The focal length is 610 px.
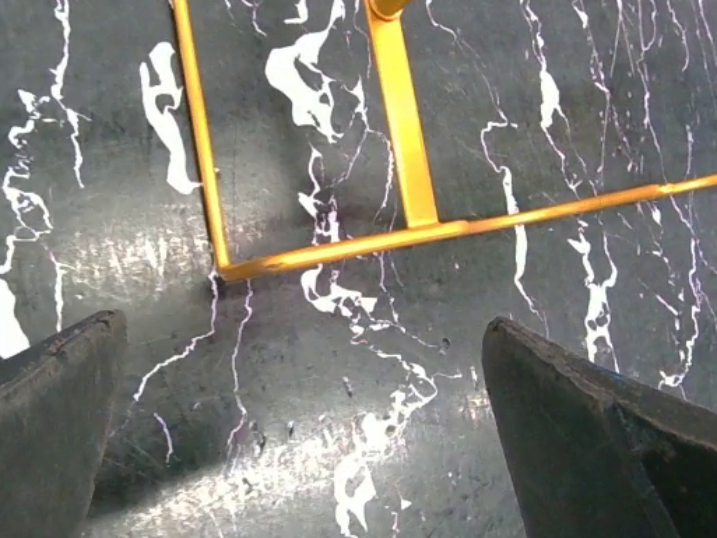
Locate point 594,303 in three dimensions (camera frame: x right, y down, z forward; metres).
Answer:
(0.107, 0.016, 0.285)

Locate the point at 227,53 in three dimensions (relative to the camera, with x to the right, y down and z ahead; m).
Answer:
(-0.047, -0.077, 0.210)

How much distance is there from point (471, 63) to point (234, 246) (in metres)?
0.137

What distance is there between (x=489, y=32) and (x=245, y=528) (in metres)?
0.226

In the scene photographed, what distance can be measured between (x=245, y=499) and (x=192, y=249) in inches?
3.31

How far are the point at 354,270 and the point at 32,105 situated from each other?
121 mm

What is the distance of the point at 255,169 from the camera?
8.31 inches

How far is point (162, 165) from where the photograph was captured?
195mm

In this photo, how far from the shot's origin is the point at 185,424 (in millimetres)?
190

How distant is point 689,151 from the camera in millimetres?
331

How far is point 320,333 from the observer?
0.711 ft

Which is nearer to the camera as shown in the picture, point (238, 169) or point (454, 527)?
point (238, 169)

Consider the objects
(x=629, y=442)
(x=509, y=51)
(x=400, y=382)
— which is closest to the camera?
(x=629, y=442)

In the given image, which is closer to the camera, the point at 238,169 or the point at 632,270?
the point at 238,169

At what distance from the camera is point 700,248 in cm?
32.7

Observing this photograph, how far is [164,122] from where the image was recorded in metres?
0.197

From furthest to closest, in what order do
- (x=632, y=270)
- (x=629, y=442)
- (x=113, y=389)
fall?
(x=632, y=270) → (x=113, y=389) → (x=629, y=442)

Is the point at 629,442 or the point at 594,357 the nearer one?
the point at 629,442

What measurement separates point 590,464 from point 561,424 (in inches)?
0.45

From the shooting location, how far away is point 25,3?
179mm

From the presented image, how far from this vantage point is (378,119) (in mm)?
238

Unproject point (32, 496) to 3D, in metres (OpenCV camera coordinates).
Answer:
(-0.055, 0.039, 0.098)
